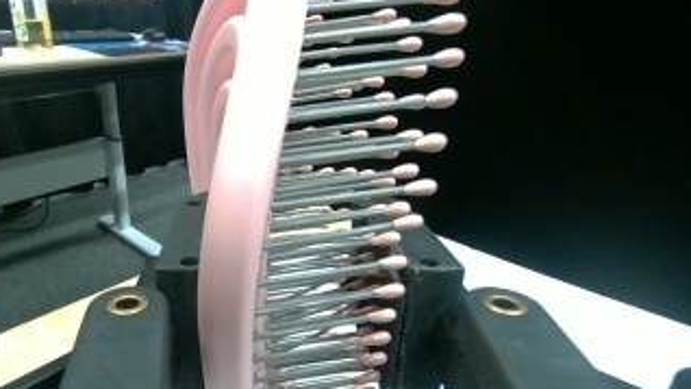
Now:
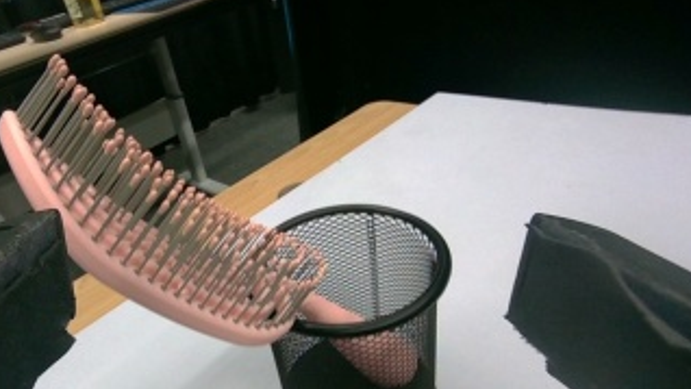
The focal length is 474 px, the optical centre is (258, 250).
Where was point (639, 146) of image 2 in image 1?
[555, 316]
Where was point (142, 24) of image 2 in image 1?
[96, 66]
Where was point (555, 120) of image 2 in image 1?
[481, 269]
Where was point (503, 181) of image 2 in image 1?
hidden
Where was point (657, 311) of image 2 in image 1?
on the gripper
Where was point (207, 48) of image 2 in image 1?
[157, 98]
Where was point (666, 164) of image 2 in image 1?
[578, 342]
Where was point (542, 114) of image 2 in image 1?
[469, 259]
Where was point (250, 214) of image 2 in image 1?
hidden
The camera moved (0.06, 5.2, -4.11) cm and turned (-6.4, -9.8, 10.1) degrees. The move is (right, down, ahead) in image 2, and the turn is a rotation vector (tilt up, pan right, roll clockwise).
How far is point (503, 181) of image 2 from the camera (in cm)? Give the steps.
Same point in image 1: hidden, so can't triangulate
Estimated depth ≈ 40.7 cm
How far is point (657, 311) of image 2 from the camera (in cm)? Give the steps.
Same point in image 1: it moves with the camera, so can't triangulate
Estimated depth ≈ 6.4 cm
